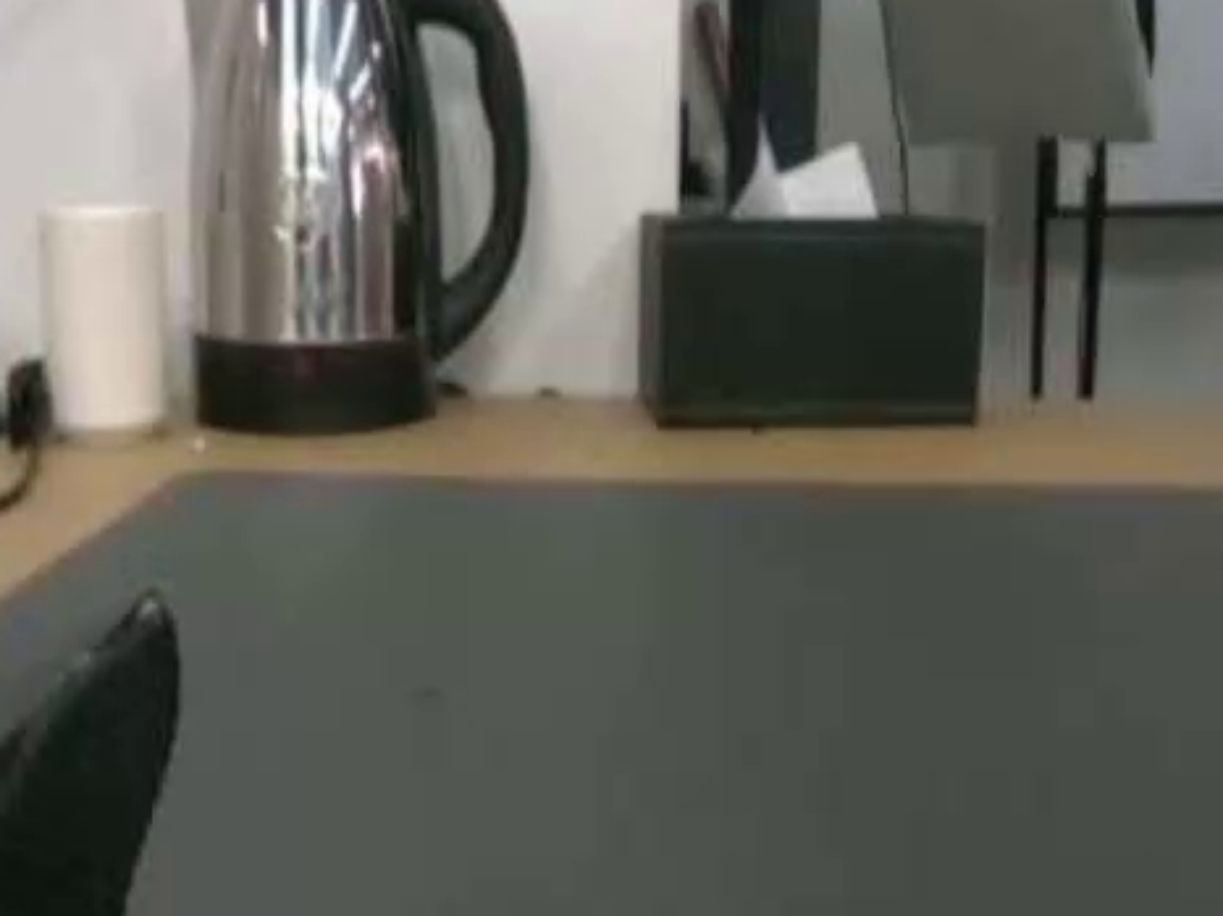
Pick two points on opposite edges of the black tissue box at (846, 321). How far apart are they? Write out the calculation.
True size ~ 20.7 cm
Edges: (641, 321), (982, 321)
Size in the image = 982 - 641 = 341 px
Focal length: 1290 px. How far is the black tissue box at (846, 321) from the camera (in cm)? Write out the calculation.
Depth = focal length * true size / size in the image = 1290 * 20.7 / 341 = 78.3 cm
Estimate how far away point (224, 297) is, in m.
0.750
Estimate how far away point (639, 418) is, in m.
0.803
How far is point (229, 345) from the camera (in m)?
0.748
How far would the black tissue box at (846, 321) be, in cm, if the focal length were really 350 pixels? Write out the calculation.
Depth = focal length * true size / size in the image = 350 * 20.7 / 341 = 21.2 cm
